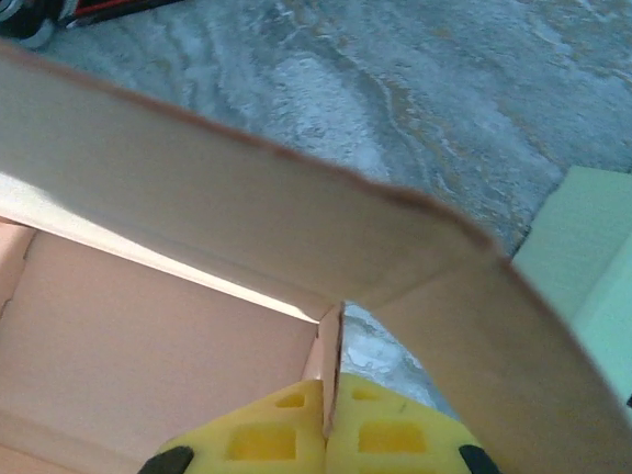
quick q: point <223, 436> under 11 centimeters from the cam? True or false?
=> True
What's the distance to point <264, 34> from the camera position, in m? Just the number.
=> 0.217
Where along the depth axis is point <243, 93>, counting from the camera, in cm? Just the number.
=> 21.4
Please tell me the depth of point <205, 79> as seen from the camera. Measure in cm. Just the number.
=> 21.6
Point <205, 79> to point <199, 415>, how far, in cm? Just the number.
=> 16.0
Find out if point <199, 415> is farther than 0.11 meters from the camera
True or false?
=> True
